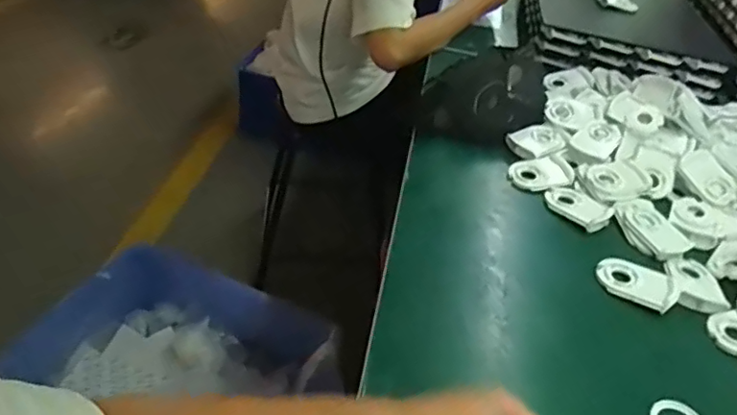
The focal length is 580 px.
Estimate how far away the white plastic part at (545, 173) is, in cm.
79.3
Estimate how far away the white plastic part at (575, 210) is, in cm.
74.8
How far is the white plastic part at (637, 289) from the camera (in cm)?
63.5
